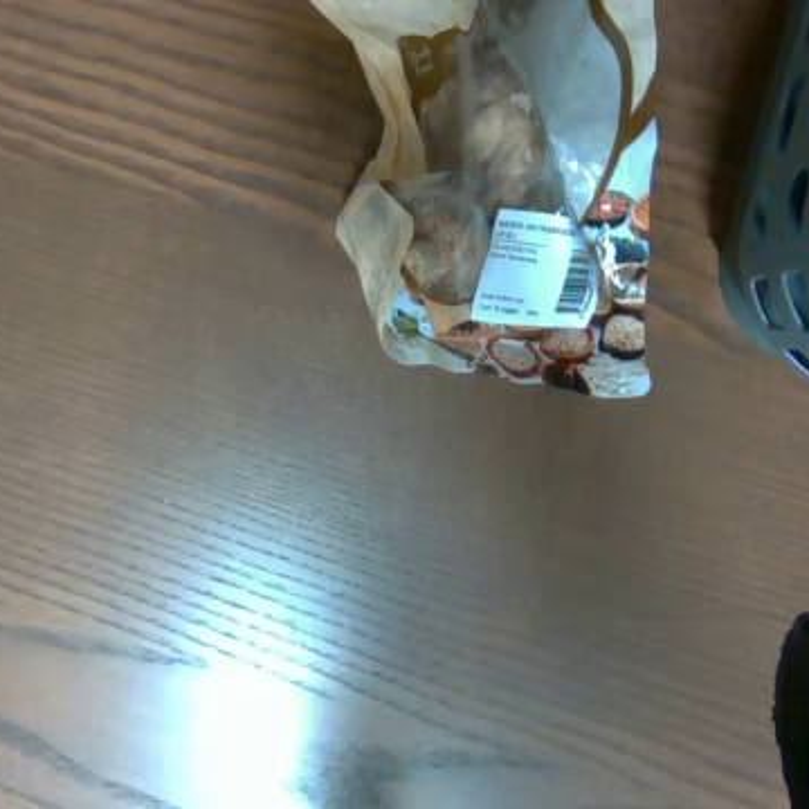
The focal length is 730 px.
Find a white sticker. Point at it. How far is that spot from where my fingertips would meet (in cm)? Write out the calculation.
Where the fingertips would meet: at (306, 662), depth: about 9.5 cm
White sticker: at (540, 273), depth: about 26.0 cm
Ahead = object depth - fingertip depth = 26.0 - 9.5 = 16.5 cm
Right of the fingertips: about 8.2 cm
Down from the fingertips: about -8.0 cm
Distance = sqrt(ahead^2 + right^2 + down^2) = sqrt(16.5^2 + 8.2^2 + (-8.0)^2) = 20.1 cm
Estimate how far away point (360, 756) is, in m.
0.30
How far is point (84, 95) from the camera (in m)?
0.29
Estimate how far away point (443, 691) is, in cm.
30.0
